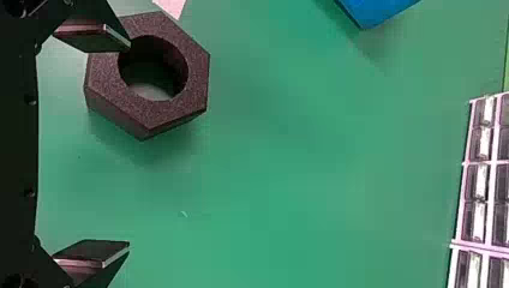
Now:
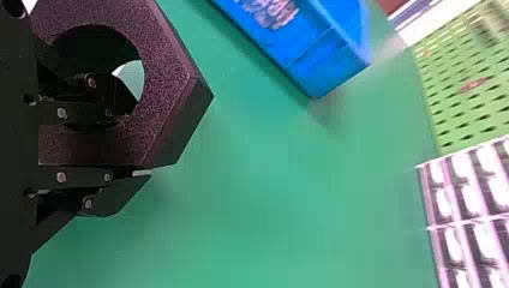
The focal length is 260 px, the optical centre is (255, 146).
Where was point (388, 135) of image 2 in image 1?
[443, 66]
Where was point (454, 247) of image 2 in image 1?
[481, 184]
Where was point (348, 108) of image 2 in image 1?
[402, 37]
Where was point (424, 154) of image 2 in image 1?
[483, 88]
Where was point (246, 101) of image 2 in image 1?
[293, 36]
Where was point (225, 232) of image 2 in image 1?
[267, 156]
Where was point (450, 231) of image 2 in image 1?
[483, 168]
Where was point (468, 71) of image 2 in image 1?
out of view
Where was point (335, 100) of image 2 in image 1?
[388, 28]
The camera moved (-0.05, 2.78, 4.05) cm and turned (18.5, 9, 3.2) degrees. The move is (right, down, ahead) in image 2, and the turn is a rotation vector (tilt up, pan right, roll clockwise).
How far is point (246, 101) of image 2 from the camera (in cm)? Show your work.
Same point in image 1: (293, 36)
Lens distortion: small
Without the rotation = (293, 36) rotated by (-18.5, -9, -3.2) degrees = (247, 126)
Shift in y = 126 − 101 = 25 px
Pixels from centre = 126 − 146 = -20 px
Depth = (focal length × move down − pixels from centre × move ahead) / shift = (260 × 2.78 − (-20) × 4.05) / 25 = (722.8 − (-81)) / 25 = 803.8 / 25 = 32.2 cm
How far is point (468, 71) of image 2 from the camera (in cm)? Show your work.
Same point in image 1: out of view, so can't triangulate
Estimated depth ≈ 86.5 cm
